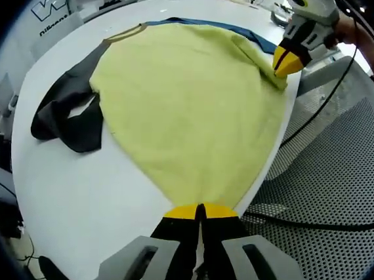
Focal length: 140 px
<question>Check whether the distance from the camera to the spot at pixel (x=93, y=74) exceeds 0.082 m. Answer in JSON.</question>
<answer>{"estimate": true}</answer>
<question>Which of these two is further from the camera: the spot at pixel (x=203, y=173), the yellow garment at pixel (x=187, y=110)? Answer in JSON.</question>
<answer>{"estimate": "yellow garment at pixel (x=187, y=110)"}</answer>
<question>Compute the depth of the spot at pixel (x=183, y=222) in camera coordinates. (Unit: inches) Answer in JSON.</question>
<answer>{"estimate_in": 3.0}</answer>
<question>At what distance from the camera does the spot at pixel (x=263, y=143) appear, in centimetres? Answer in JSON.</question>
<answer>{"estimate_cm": 15.1}</answer>
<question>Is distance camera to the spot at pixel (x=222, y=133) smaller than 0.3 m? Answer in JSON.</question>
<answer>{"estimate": true}</answer>
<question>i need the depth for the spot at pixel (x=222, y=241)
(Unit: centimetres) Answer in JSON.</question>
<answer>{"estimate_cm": 5.5}</answer>
